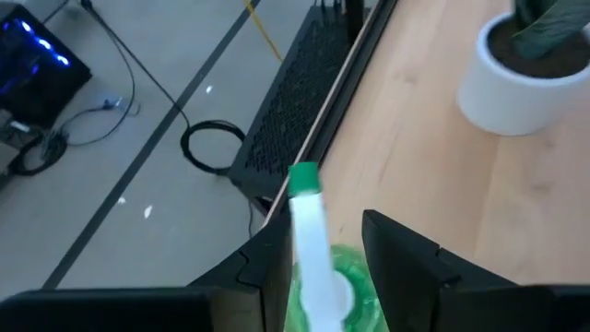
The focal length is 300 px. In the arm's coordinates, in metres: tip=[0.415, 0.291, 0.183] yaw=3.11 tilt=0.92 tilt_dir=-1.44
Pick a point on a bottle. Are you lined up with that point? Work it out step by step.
Bottle: pixel (328, 282)
Spot straight below the gripper: (330, 237)
Offset right in the image ≈ -0.003 m
Offset up in the image ≈ -0.016 m
Image right, in the arm's axes = (cos(yaw), sin(yaw)) = (cos(3.11), sin(3.11)) = (-1.000, 0.032)
Image up, in the arm's axes = (-sin(yaw), cos(yaw)) = (-0.032, -1.000)
Move = offset right × image right + offset up × image up = -0.003 × (-1.000, 0.032) + (-0.016) × (-0.032, -1.000) = (0.004, 0.016) m
New position = tip + move = (0.415, 0.291) + (0.004, 0.016) = (0.419, 0.307) m
Length of the move = √(0.004² + 0.016²) = 0.016 m
Lined up (within 0.02 m)? 0.016 < 0.02, so yes
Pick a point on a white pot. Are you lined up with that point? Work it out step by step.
White pot: pixel (502, 83)
Spot straight below the gripper: (330, 237)
Offset right in the image ≈ 0.146 m
Offset up in the image ≈ 0.154 m
Image right, in the arm's axes = (cos(yaw), sin(yaw)) = (cos(3.11), sin(3.11)) = (-1.000, 0.032)
Image up, in the arm's axes = (-sin(yaw), cos(yaw)) = (-0.032, -1.000)
Move = offset right × image right + offset up × image up = 0.146 × (-1.000, 0.032) + 0.154 × (-0.032, -1.000) = (-0.151, -0.149) m
New position = tip + move = (0.415, 0.291) + (-0.151, -0.149) = (0.264, 0.142) m
Length of the move = √((-0.151)² + (-0.149)²) = 0.212 m
Lined up (within 0.02 m)? 0.212 ≥ 0.02, so no
